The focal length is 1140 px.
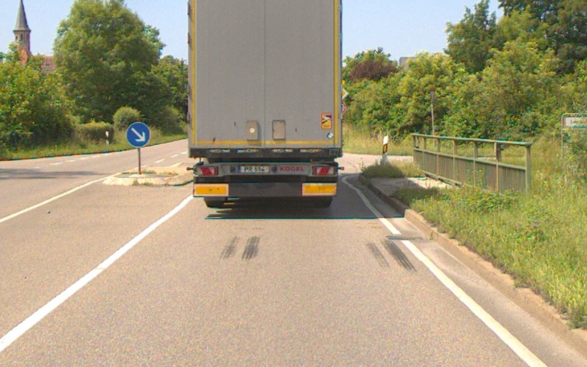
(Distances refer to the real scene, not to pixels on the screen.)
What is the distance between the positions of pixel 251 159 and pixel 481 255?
9674 millimetres

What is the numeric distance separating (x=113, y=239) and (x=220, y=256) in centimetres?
233

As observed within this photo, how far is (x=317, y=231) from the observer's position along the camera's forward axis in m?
16.8

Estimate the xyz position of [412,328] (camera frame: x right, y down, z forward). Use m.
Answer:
(0.92, 1.07, 8.91)

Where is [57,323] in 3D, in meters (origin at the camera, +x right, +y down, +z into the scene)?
(-1.83, 1.04, 9.00)

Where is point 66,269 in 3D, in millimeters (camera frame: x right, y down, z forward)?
(-2423, 876, 12288)

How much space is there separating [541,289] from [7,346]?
4555mm

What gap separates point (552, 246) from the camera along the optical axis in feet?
38.2

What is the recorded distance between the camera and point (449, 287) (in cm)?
1116

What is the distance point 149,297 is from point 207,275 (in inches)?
56.7

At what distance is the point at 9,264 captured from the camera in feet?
41.8

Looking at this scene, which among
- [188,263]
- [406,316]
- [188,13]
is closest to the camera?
[406,316]

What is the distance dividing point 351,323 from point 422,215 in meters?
8.65

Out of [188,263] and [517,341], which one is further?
[188,263]

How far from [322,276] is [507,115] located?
45.5 metres

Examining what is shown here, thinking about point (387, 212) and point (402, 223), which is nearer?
point (402, 223)

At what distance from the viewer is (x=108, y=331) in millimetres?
8682

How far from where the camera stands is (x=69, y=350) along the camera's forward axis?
7955 millimetres

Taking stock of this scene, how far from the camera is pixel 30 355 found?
784cm

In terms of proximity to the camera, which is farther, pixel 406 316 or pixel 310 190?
pixel 310 190

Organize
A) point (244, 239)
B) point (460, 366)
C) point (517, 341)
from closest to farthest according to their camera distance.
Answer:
point (460, 366)
point (517, 341)
point (244, 239)

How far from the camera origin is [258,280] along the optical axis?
11.6 meters

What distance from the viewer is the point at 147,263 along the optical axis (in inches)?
507
